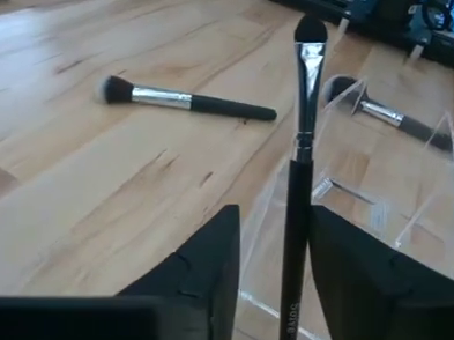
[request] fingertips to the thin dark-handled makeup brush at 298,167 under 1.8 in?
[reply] yes
